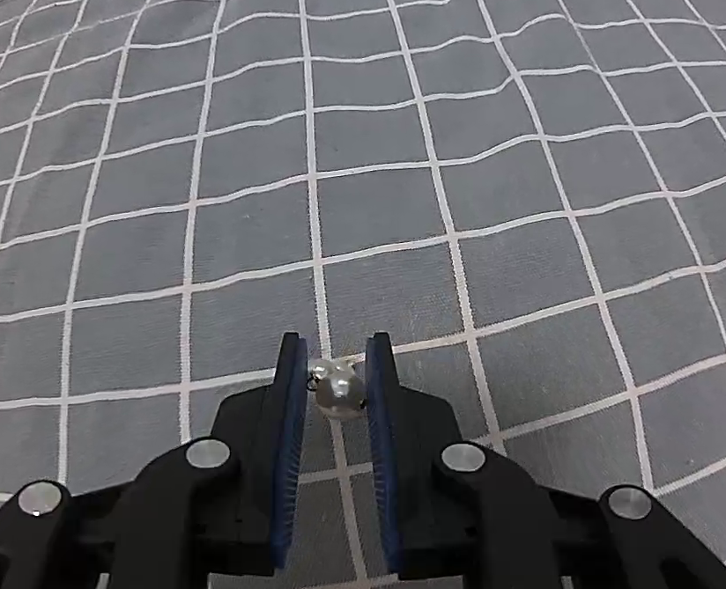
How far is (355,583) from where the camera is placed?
0.493 feet

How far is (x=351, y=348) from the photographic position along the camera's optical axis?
0.591 feet

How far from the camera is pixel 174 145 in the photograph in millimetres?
220

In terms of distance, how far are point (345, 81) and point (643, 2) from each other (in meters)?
0.19

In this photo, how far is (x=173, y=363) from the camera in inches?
7.07

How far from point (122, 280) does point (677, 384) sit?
20.7 centimetres

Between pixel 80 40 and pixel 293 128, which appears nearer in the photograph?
pixel 293 128

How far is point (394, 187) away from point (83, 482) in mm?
159

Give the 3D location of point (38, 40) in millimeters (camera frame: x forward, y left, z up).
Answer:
(262, 200, 150)

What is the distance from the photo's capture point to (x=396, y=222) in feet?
0.65

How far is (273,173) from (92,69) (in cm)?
13.5

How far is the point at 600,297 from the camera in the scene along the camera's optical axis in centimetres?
18.3

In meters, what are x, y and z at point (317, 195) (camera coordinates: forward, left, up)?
(0.205, 0.017, 0.038)

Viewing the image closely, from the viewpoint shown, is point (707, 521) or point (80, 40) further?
point (80, 40)

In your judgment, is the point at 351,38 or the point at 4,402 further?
the point at 351,38

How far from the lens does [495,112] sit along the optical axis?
222 millimetres

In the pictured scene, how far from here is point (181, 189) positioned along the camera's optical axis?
210mm

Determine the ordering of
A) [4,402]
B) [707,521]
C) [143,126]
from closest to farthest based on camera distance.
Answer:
[707,521] → [4,402] → [143,126]

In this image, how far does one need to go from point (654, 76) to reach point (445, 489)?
0.24 m

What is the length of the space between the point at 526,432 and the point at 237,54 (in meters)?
0.21

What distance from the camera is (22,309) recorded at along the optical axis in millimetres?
189

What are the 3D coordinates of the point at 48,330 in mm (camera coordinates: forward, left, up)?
(186, 121, -18)

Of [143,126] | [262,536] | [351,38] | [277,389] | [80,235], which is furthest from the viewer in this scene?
[351,38]
